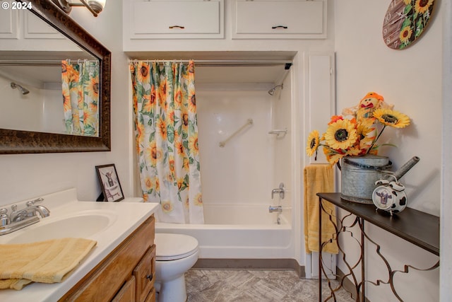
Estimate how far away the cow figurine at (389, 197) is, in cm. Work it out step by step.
Endpoints: (390, 174), (390, 215)
Actual span ≈ 17.5 cm
Span in pixels = 215 - 174 = 41 px
Focal length ≈ 180 px
Distance from the camera = focal length * actual span / span in pixels = 180 * 17.5 / 41 = 76.8 cm
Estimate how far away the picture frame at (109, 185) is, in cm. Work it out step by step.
Endpoints: (109, 163), (109, 201)
Actual span ≈ 27.8 cm
Span in pixels = 201 - 163 = 38 px
Distance from the camera = focal length * actual span / span in pixels = 180 * 27.8 / 38 = 131.7 cm
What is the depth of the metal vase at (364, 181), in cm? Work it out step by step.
Endpoints: (338, 165), (391, 165)
Actual span ≈ 27.6 cm
Span in pixels = 391 - 338 = 53 px
Distance from the camera = focal length * actual span / span in pixels = 180 * 27.6 / 53 = 93.7 cm
